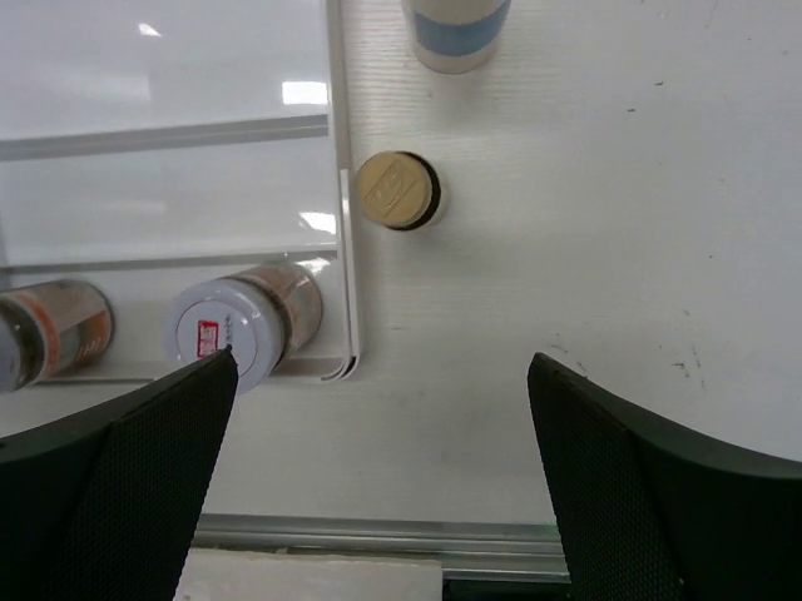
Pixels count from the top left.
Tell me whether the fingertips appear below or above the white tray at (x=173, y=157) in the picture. The fingertips appear below the white tray at (x=173, y=157) in the picture.
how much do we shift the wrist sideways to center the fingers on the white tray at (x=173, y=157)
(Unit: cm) It's 15.0 cm to the left.
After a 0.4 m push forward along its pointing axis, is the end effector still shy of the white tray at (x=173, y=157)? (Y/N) N.
